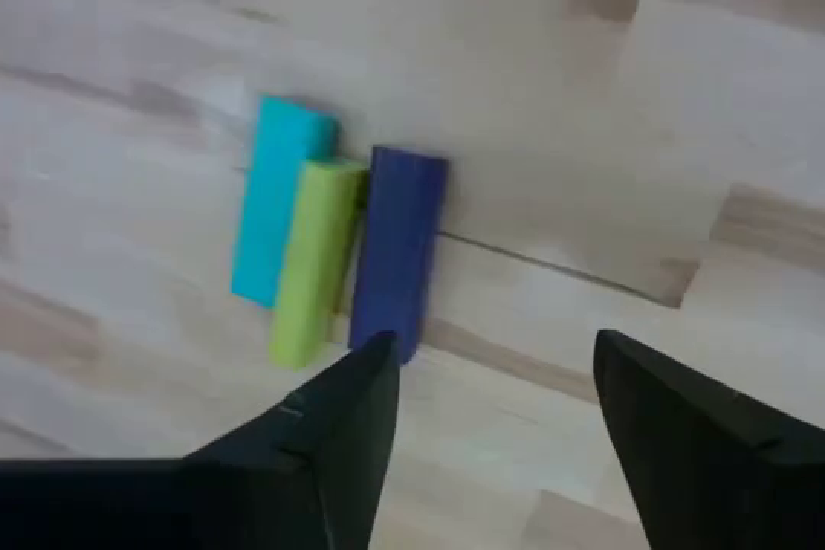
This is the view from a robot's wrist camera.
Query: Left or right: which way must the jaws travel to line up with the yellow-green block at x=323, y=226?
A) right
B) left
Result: B) left
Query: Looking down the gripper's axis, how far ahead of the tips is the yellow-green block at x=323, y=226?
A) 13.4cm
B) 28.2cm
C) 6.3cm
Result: C) 6.3cm
